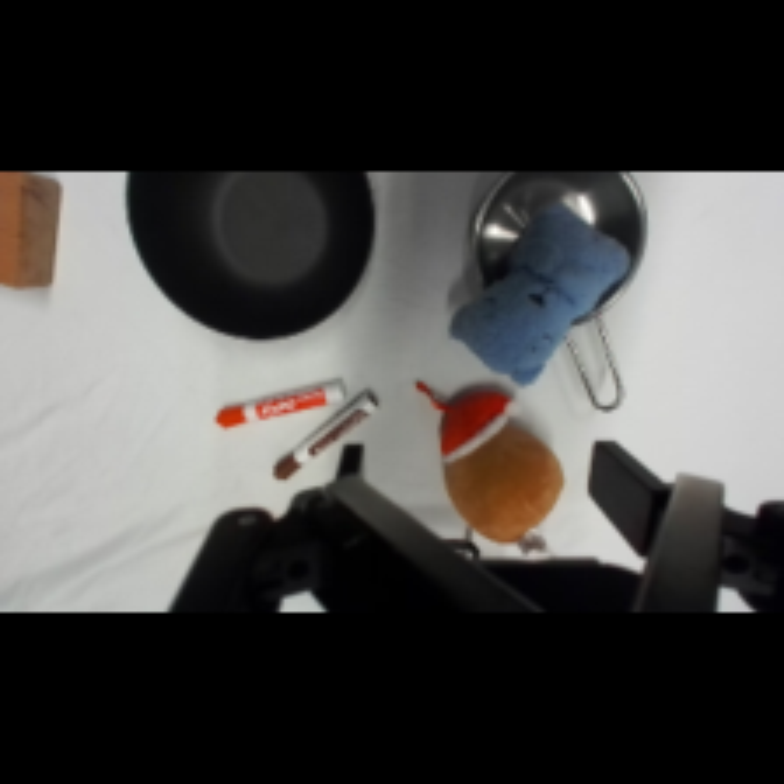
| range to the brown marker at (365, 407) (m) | 0.395 |
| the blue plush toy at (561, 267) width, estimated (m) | 0.060 |
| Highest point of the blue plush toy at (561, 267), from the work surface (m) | 0.096 |
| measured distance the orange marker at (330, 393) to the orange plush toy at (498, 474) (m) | 0.165 |
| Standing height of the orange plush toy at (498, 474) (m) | 0.080 |
